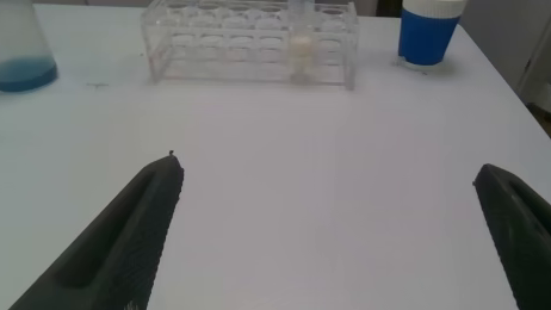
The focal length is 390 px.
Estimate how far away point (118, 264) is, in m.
0.08
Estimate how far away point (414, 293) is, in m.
0.26
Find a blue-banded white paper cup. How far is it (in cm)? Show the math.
Pixel: (433, 12)
Opposite edges: (401, 22), (454, 28)
Size in pixels = sqrt((454 - 401)^2 + (28 - 22)^2) = 53 px
True size: about 6.3 cm
Depth = focal length * true size / size in pixels = 390 * 6.3 / 53 = 46.4 cm
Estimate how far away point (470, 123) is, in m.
0.41
